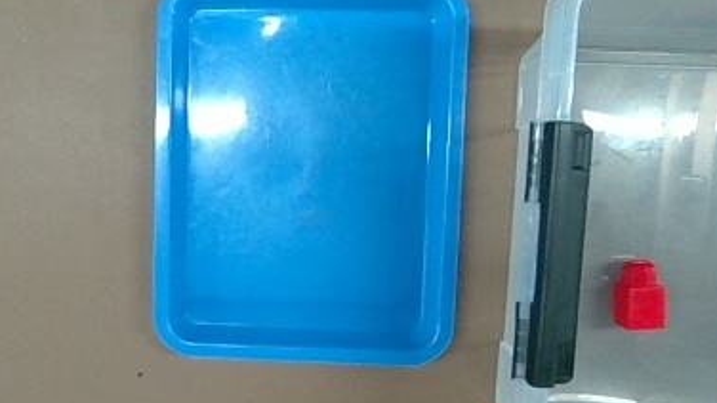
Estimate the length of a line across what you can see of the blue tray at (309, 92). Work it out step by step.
Real size: about 26.6 cm
Opposite edges: (156, 163), (461, 171)
Apparent size = sqrt((461 - 156)^2 + (171 - 163)^2) = 305 px
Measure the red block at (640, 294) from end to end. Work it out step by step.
Real size: about 5.8 cm
Opposite edges: (640, 260), (640, 329)
Apparent size = 329 - 260 = 69 px
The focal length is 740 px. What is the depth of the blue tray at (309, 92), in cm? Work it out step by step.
Depth = focal length * real size / apparent size = 740 * 26.6 / 305 = 64.5 cm
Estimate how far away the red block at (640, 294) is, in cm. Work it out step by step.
Depth = focal length * real size / apparent size = 740 * 5.8 / 69 = 62.2 cm
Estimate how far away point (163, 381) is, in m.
0.696
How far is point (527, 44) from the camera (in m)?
0.644
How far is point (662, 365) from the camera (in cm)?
66.5
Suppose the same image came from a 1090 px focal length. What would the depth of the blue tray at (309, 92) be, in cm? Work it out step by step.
Depth = focal length * real size / apparent size = 1090 * 26.6 / 305 = 95.1 cm
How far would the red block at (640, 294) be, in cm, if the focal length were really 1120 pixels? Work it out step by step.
Depth = focal length * real size / apparent size = 1120 * 5.8 / 69 = 94.1 cm
